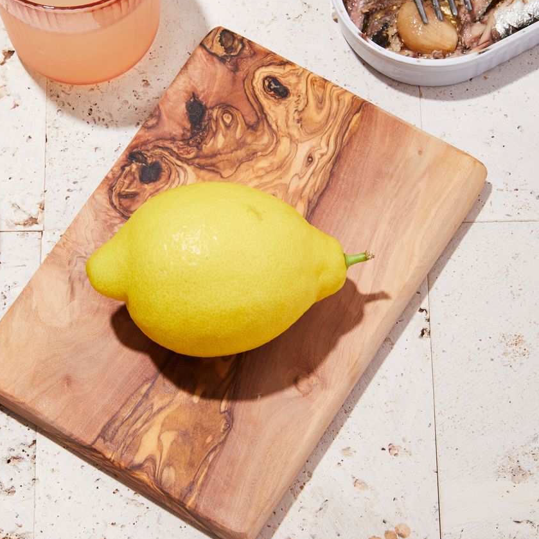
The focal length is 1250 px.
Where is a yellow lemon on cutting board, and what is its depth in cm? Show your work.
Pixel: (218, 267)
Endpoints: (88, 272), (371, 256)
Size in the image = sqrt((371 - 88)^2 + (272 - 256)^2) = 283 px
Physical size: about 8.9 cm
Depth = focal length * physical size / size in the image = 1250 * 8.9 / 283 = 39.3 cm
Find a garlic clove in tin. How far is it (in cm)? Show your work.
Pixel: (425, 31)
Endpoints: (397, 16), (455, 47)
Size in the image = sqrt((455 - 397)^2 + (47 - 16)^2) = 66 px
Physical size: about 2.5 cm
Depth = focal length * physical size / size in the image = 1250 * 2.5 / 66 = 47.3 cm
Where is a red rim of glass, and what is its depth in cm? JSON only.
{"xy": [88, 4], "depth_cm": 42.6}
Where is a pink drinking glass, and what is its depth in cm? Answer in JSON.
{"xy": [57, 20], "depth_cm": 43.4}
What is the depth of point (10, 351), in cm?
43.2
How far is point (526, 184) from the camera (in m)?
0.482
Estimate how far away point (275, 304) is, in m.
0.392
